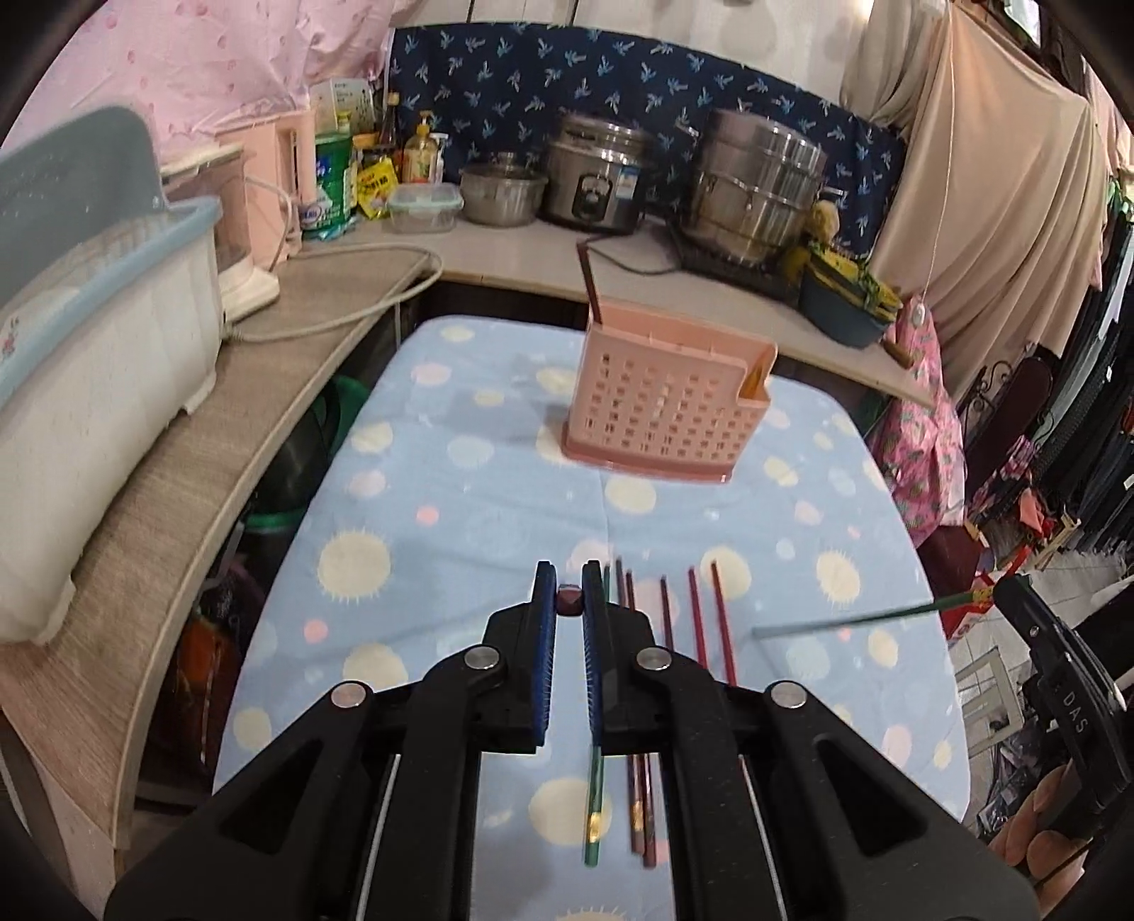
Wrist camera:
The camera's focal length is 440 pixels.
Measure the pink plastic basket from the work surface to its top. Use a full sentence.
The pink plastic basket stands 14.4 centimetres high.
